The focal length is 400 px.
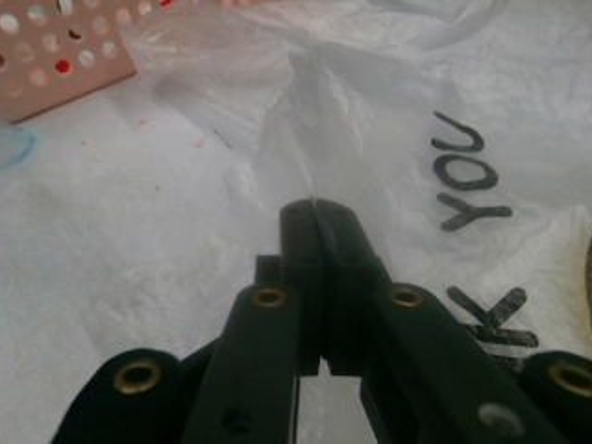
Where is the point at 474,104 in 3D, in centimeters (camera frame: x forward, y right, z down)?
(23.0, 10.0, -6.6)

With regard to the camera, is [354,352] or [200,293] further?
[200,293]

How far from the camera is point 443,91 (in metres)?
0.24

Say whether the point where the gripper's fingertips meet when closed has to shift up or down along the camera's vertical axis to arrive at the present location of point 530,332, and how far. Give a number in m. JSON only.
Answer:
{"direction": "down", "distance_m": 0.029}

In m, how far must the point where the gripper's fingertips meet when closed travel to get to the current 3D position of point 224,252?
0.07

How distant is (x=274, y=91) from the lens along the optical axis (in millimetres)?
246

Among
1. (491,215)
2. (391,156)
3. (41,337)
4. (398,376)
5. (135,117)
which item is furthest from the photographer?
(135,117)

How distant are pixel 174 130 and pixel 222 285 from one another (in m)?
0.11

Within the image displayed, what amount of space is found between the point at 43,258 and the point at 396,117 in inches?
7.46

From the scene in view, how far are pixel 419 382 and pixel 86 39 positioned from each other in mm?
257

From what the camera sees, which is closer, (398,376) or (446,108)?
(398,376)

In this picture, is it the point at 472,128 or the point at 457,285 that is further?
the point at 472,128

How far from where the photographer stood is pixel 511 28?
0.29m

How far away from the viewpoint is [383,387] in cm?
7.1

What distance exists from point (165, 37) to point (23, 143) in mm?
111

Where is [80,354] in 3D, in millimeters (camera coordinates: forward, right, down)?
(141, -78, 48)

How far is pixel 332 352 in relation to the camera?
0.269 feet

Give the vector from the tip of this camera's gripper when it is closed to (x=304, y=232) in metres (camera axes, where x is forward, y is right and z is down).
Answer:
(-0.016, -0.003, -0.004)

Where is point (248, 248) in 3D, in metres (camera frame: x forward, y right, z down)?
(0.170, -0.020, 0.011)

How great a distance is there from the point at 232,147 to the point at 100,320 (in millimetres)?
108

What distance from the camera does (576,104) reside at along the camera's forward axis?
0.734 feet

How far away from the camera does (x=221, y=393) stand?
0.05 metres

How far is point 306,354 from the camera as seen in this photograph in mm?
82

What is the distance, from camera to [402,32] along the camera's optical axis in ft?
0.94

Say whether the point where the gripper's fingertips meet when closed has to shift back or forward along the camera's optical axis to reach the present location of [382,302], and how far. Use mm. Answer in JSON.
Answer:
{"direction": "back", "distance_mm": 40}

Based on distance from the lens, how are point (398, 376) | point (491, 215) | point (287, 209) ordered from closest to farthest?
point (398, 376) → point (287, 209) → point (491, 215)

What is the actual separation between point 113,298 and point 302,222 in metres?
0.10
